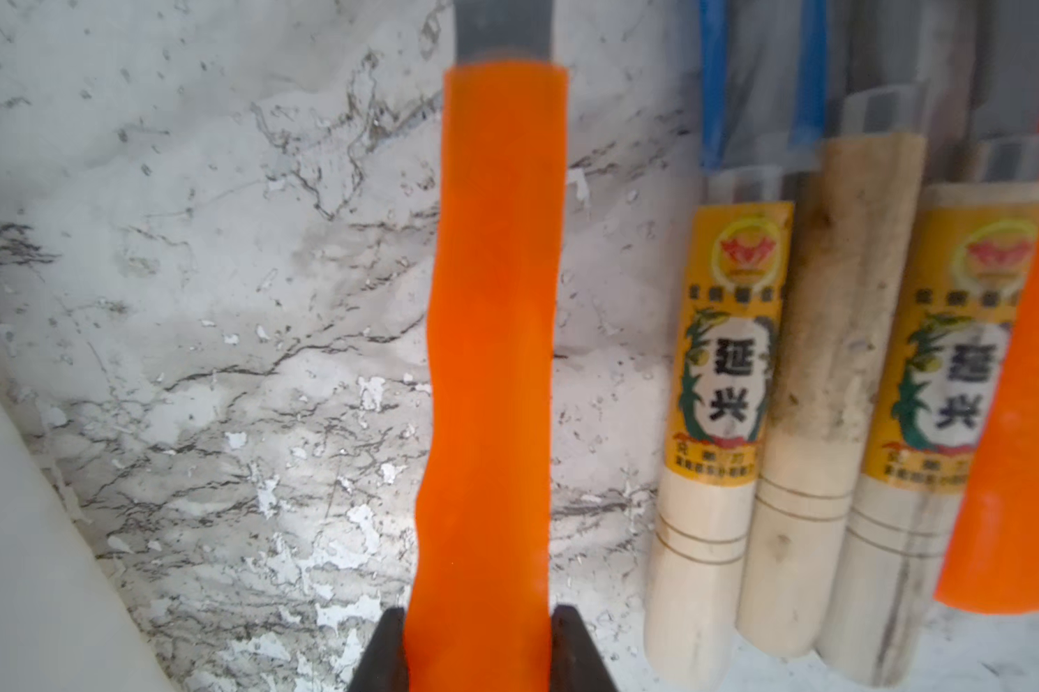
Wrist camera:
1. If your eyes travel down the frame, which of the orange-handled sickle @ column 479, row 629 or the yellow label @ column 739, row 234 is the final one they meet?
The orange-handled sickle.
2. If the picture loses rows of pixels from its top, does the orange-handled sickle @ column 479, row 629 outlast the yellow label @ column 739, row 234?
Yes.
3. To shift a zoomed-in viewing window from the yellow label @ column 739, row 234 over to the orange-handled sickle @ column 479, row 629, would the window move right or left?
Left.
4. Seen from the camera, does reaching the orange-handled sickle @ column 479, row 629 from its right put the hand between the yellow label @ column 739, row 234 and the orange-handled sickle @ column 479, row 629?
Yes.
